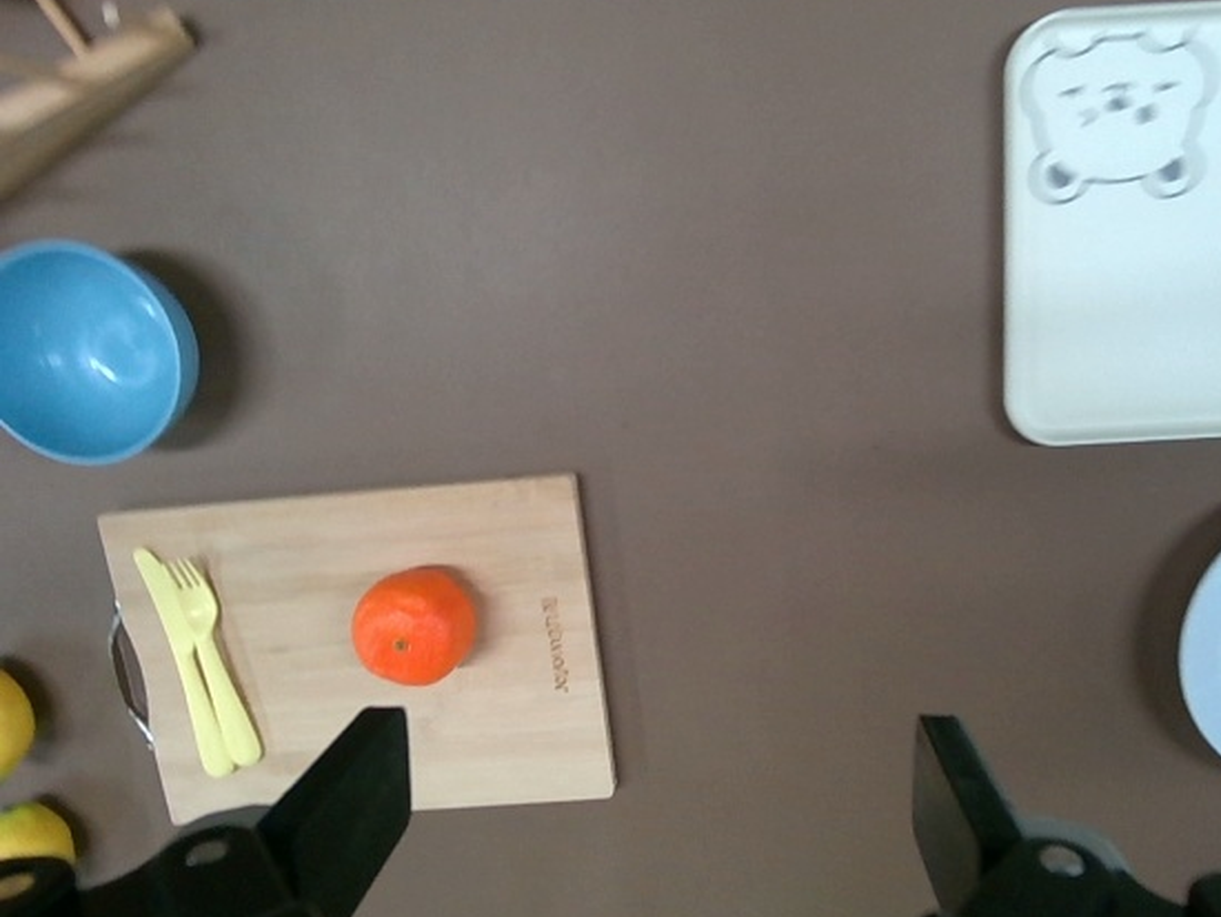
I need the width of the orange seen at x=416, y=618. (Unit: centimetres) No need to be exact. 7 centimetres.
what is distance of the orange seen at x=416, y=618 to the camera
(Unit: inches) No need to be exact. 21 inches.
